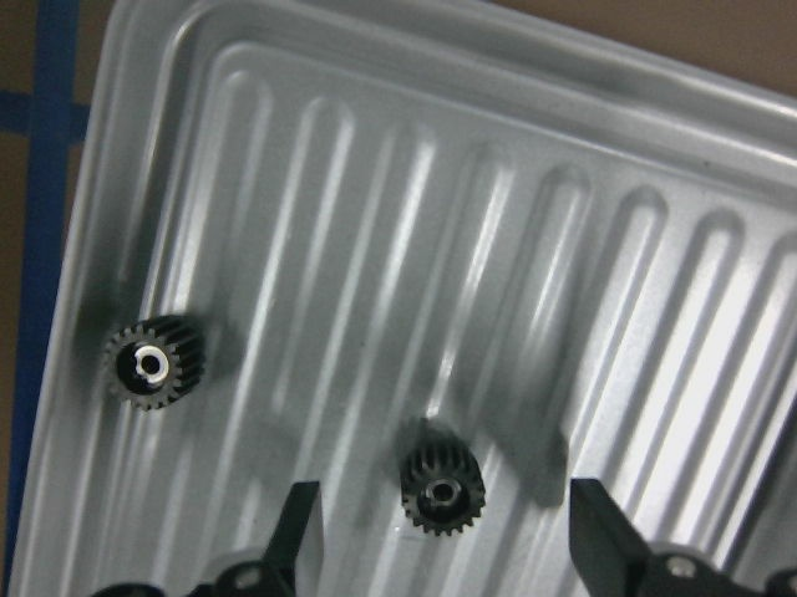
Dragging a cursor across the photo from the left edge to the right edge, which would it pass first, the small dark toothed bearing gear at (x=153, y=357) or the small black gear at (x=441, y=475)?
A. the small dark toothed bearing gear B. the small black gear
A
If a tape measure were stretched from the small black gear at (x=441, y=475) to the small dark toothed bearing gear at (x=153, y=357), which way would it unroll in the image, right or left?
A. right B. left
B
